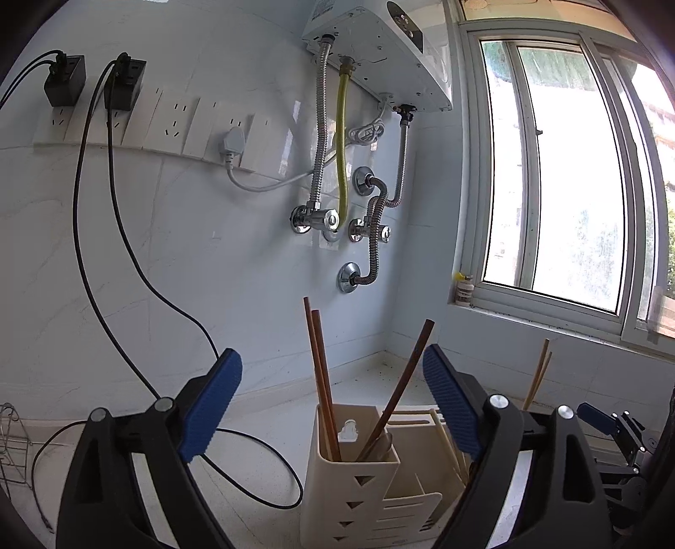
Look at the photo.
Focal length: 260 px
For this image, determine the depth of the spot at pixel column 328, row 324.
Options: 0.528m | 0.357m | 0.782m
0.528m
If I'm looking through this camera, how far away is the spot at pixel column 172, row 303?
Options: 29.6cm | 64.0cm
29.6cm
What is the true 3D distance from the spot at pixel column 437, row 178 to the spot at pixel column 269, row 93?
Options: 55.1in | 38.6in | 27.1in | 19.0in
19.0in
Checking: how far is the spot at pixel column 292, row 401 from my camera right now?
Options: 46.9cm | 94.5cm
46.9cm
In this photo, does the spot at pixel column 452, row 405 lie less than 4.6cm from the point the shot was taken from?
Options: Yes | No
No
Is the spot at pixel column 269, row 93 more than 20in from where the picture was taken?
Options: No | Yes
No
